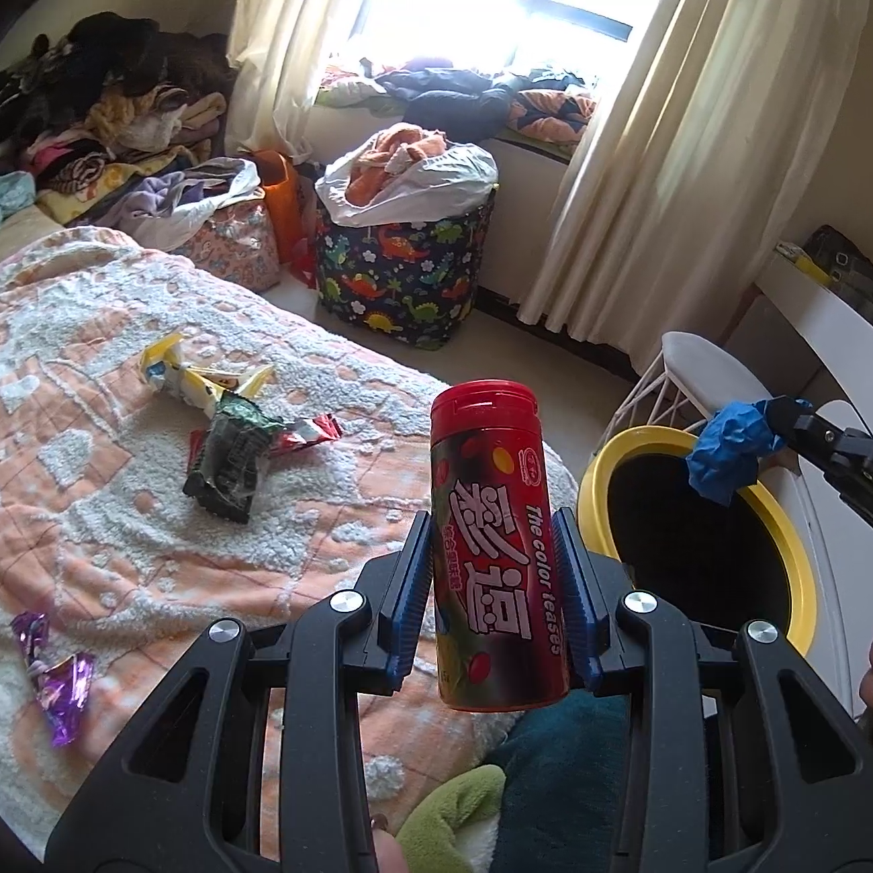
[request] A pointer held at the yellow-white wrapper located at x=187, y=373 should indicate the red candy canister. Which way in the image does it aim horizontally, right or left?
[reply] Right
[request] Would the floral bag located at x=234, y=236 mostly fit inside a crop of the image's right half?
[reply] No
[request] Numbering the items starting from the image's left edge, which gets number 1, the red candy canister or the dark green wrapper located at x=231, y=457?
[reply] The dark green wrapper
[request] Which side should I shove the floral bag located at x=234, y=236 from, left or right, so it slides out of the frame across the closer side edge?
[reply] Right
